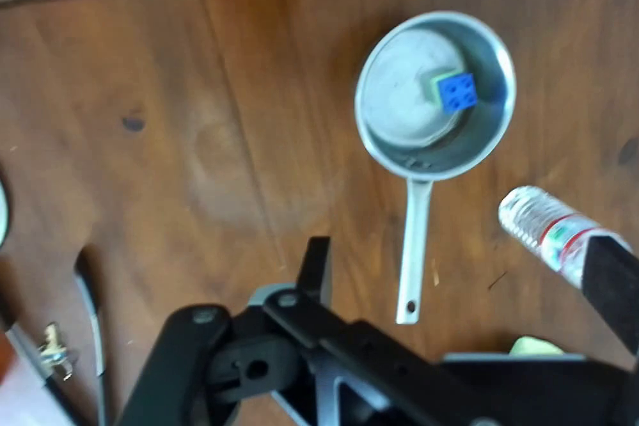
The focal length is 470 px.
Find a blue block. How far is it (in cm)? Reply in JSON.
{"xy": [457, 92], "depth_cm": 48.6}
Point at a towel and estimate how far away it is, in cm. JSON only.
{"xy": [535, 347], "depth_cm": 67.4}
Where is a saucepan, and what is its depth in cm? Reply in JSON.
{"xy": [414, 157], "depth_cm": 50.3}
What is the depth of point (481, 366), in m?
0.10
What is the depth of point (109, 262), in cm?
49.4
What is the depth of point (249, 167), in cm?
49.4
